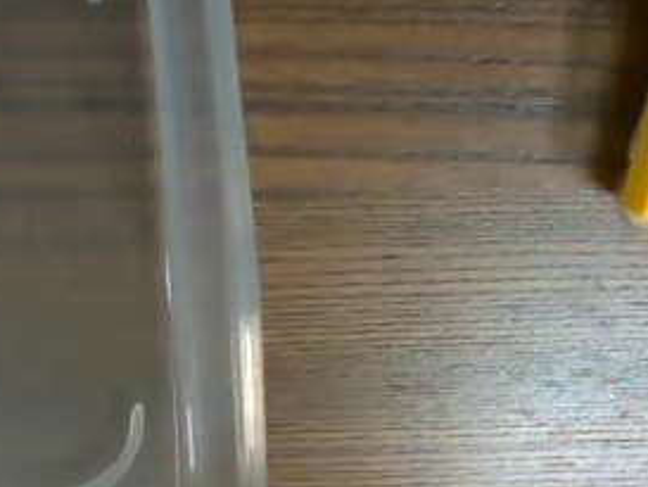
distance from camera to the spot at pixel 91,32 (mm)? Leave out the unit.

152

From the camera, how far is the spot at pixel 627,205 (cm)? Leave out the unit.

17.3

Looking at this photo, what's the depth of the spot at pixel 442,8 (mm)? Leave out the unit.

161

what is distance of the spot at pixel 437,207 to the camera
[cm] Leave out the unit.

17.7

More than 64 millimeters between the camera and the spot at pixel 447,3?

Yes.

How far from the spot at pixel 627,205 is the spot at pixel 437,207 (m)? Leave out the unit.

0.039

